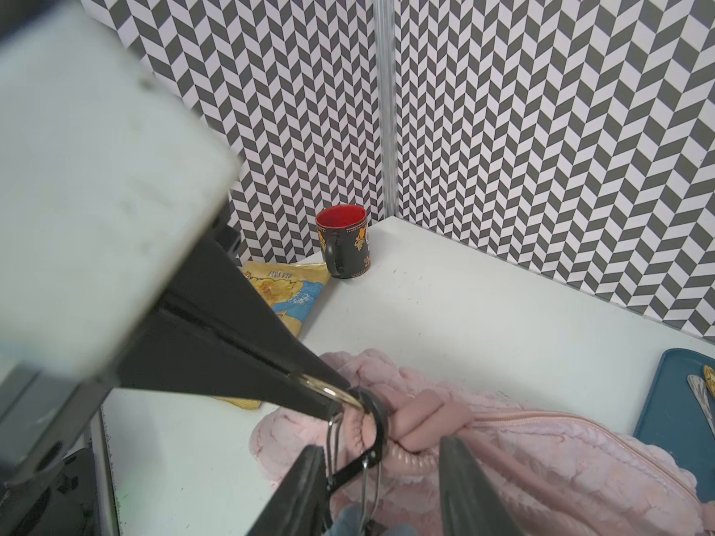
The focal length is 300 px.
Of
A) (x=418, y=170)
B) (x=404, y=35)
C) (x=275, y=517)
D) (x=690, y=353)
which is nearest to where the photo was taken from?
(x=275, y=517)

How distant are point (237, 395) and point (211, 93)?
1.708 ft

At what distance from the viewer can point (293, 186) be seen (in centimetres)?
63.5

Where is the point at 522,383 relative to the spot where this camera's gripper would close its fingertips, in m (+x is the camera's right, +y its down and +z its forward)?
(0.216, 0.090, 0.306)

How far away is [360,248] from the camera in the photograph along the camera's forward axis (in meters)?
0.57

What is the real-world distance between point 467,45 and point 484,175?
20.9 centimetres

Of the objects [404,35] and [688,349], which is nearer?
[688,349]

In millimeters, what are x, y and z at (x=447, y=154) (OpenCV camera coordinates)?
(189, -221, 641)

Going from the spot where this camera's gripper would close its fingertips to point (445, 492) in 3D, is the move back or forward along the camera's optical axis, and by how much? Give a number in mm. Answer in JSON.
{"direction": "back", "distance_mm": 24}

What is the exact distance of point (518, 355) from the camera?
0.43 meters

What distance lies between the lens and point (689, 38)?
348mm

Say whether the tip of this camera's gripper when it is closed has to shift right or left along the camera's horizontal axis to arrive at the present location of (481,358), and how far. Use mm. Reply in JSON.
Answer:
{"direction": "right", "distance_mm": 176}

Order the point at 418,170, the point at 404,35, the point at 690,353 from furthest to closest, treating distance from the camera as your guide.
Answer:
the point at 418,170 > the point at 404,35 > the point at 690,353

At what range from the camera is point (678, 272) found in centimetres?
42.8

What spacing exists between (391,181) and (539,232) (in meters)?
0.36

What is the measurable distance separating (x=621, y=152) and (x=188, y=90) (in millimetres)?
639

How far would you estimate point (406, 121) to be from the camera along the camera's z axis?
0.69 meters

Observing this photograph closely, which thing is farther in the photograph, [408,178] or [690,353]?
[408,178]

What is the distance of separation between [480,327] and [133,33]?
63.2cm

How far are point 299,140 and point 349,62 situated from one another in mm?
183

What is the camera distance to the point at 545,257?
56.2cm

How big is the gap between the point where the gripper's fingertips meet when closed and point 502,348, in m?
0.42

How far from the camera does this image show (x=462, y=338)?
0.47 meters

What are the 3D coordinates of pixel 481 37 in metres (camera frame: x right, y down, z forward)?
(0.205, -0.356, 0.508)

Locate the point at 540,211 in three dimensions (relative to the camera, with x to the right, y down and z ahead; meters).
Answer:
(0.326, -0.092, 0.541)

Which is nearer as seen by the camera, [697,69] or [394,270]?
[697,69]

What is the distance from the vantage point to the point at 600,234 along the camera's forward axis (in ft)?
1.58
